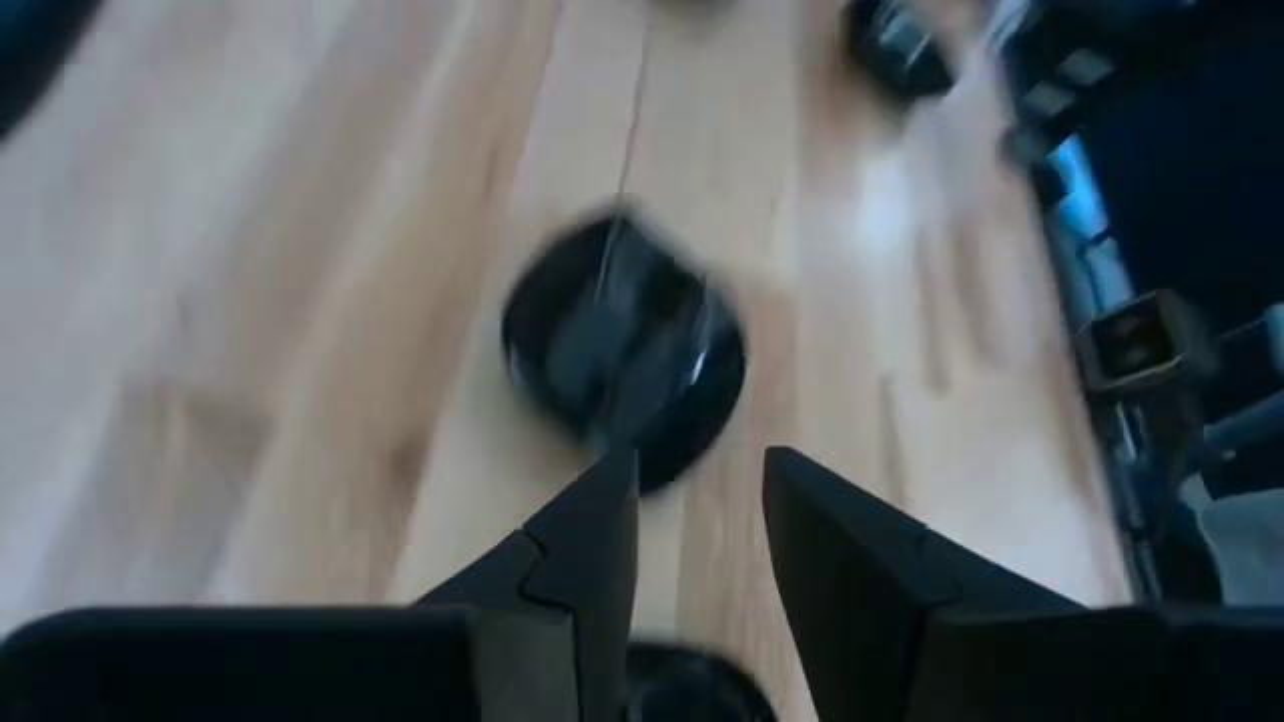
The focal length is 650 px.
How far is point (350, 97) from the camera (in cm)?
24.4
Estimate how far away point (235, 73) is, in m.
0.228
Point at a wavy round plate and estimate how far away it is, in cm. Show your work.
Pixel: (624, 351)
Opposite edges: (532, 267), (721, 431)
Span in the image = √((721 − 532)² + (431 − 267)²) = 250 px
True span ≈ 8.3 cm
Distance = focal length × true span / span in the image = 650 × 8.3 / 250 = 21.6 cm
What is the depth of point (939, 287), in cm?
34.3
